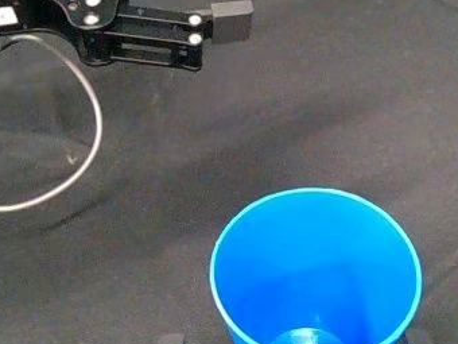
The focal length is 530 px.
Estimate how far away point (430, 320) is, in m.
0.238
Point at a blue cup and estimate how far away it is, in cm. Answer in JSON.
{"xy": [315, 275], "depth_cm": 21.1}
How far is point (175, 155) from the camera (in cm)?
31.9
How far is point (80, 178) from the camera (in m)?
0.309
